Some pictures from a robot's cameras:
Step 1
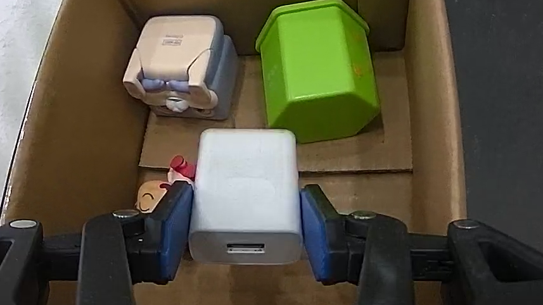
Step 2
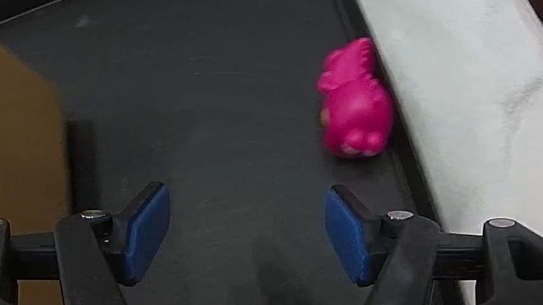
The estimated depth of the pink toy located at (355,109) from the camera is 23.0 cm.
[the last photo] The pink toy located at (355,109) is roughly 3.7 cm across.
